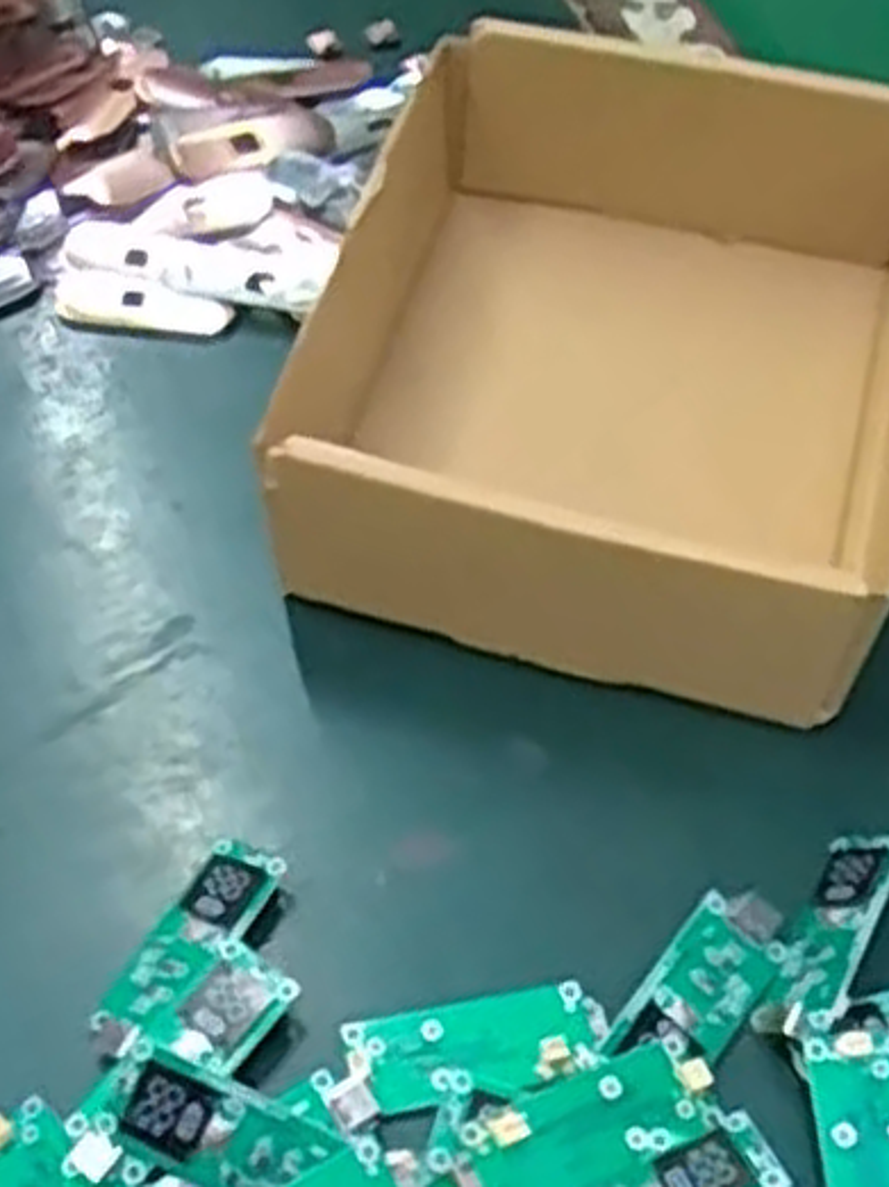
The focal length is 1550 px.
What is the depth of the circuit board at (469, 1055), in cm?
29.9
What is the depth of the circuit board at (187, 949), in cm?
31.4
